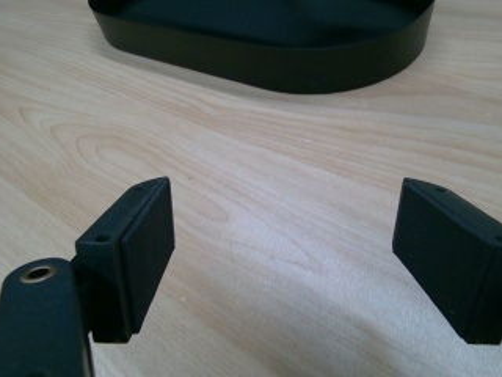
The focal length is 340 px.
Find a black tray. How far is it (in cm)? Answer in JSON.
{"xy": [283, 63], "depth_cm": 20.1}
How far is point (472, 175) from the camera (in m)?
0.156
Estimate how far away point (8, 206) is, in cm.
18.5
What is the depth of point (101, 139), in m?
0.214
